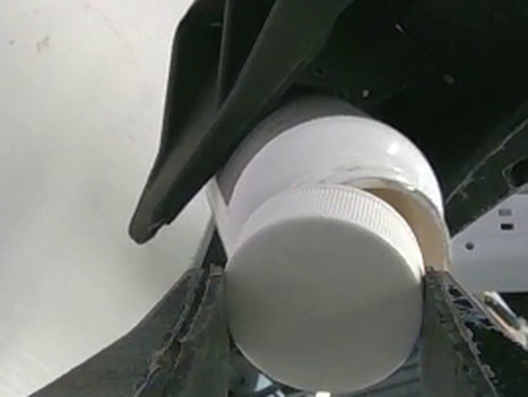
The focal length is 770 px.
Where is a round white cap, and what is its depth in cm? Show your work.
Pixel: (324, 268)
Edge pixels: (324, 187), (324, 390)
Apparent size = 390 - 187 = 203 px
True size ~ 3.9 cm
Depth = focal length * true size / apparent size = 770 * 3.9 / 203 = 14.8 cm
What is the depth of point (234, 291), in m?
0.140
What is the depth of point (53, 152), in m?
0.465
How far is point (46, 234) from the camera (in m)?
0.439
